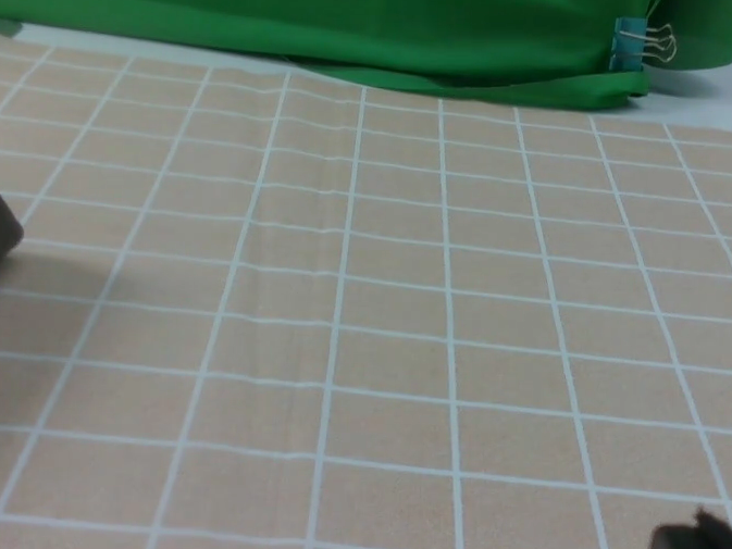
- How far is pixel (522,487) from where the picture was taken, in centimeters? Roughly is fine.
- Pixel (522,487) sits about 32 centimeters away.
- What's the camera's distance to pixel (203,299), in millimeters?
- That's 406 millimeters.
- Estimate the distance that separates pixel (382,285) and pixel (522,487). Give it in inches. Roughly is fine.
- Roughly 5 inches in a straight line.
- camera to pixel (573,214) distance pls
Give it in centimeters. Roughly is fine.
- 48 centimeters.
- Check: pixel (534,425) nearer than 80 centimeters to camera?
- yes
